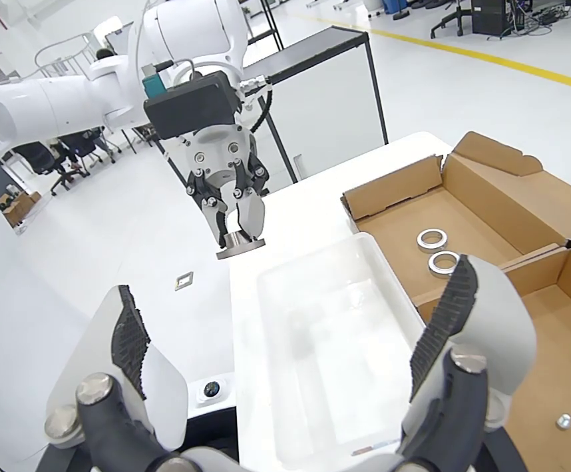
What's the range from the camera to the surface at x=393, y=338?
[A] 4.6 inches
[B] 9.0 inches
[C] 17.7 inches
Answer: C
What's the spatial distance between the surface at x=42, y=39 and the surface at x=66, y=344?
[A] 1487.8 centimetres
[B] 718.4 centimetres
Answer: B
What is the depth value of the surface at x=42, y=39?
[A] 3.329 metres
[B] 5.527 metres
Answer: B
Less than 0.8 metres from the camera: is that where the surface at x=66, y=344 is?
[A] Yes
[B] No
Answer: A
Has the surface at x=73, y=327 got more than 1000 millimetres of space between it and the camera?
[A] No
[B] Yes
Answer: A
